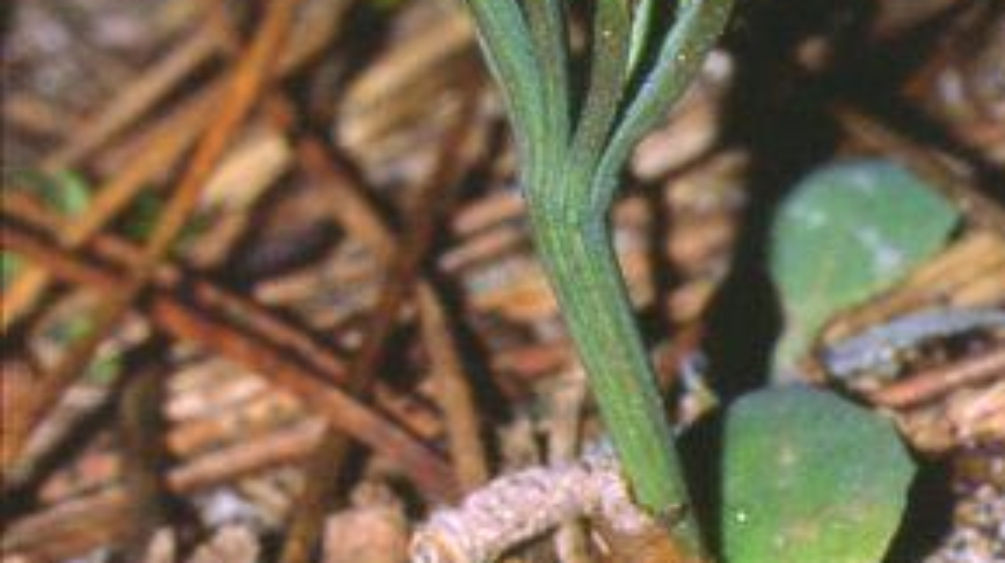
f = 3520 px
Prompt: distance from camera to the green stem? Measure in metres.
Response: 0.139

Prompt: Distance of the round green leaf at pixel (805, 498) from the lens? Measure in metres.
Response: 0.146

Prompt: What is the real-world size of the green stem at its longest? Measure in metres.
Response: 0.016

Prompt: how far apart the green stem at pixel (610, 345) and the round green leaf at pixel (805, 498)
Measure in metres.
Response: 0.013

